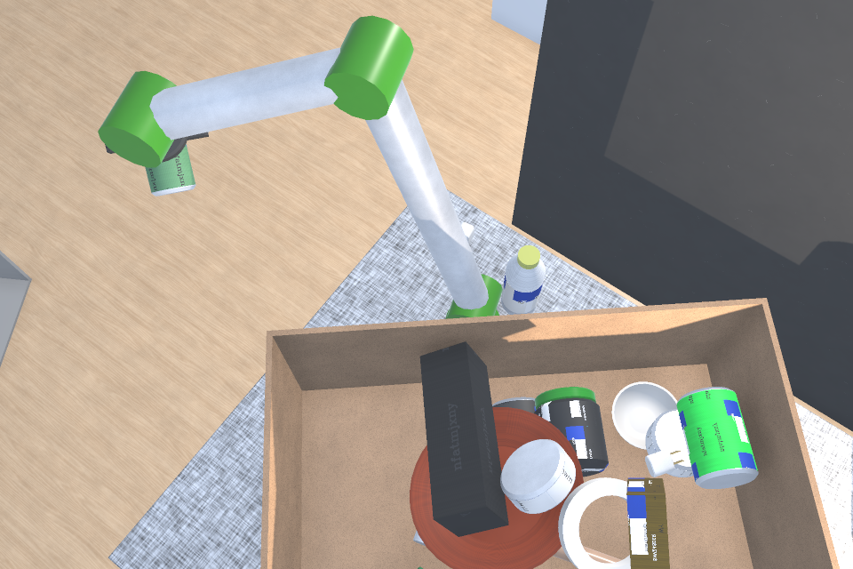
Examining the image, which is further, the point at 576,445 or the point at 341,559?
the point at 341,559

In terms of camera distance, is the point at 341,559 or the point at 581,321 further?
the point at 341,559

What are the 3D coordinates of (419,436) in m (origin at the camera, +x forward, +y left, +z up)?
(1.097, 0.009, -0.212)

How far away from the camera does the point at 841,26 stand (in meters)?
1.02

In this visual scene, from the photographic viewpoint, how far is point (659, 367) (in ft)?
3.72

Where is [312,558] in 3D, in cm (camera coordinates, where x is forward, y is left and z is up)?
(103.1, 15.0, -36.0)

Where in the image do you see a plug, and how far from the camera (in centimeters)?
(661, 462), 98.5 centimeters

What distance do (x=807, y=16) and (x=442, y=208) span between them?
23.17 inches

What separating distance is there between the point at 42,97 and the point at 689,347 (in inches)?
76.07

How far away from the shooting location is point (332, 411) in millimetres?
1115

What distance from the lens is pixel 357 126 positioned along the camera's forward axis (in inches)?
84.23

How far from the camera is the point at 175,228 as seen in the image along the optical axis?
2016mm

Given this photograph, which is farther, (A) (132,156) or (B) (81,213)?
(B) (81,213)

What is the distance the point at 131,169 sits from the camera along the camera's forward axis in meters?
2.10

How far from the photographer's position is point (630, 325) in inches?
38.43

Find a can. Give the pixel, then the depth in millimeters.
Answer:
(716, 438), 945 millimeters

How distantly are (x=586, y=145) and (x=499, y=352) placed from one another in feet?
2.20

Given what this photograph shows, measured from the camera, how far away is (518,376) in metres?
1.13

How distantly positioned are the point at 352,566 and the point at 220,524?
187 mm
